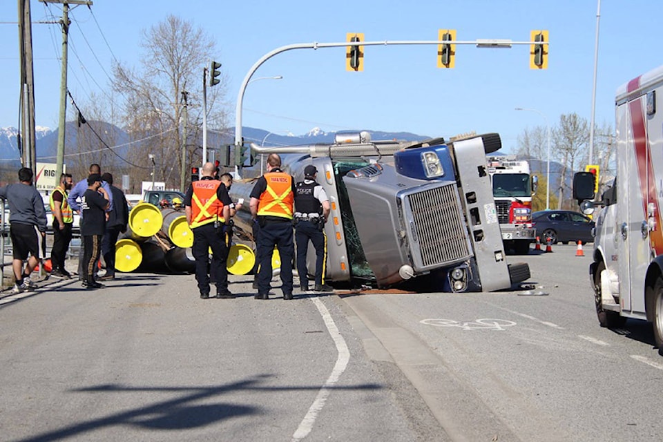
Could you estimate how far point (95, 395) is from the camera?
6359 mm

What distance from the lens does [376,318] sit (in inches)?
428

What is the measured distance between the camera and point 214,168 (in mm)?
13188

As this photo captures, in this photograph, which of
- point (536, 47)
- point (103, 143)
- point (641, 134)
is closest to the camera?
point (641, 134)

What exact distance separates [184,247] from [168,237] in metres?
0.37

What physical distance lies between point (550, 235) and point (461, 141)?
2852 cm

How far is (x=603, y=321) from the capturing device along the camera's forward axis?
10.0m

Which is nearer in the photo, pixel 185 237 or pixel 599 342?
pixel 599 342

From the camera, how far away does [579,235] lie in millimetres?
40500

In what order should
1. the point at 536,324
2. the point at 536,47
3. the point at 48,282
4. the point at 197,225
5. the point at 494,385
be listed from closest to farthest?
the point at 494,385 → the point at 536,324 → the point at 197,225 → the point at 48,282 → the point at 536,47

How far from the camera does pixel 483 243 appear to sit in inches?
524

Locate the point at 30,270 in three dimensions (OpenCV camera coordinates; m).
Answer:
(-4.74, 0.78, 13.75)

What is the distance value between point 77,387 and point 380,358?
2.65 metres

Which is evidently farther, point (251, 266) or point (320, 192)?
point (251, 266)

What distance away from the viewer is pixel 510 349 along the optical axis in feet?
27.8

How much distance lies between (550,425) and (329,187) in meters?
9.00

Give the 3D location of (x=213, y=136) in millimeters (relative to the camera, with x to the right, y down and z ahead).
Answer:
(-9132, -6523, 67250)

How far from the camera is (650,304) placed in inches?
324

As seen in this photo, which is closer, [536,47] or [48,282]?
[48,282]

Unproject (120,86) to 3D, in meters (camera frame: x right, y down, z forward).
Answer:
(-15.78, -10.05, 65.25)

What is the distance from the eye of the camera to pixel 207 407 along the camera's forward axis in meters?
5.98

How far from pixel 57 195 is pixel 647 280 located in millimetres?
11261

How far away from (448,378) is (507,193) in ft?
73.8
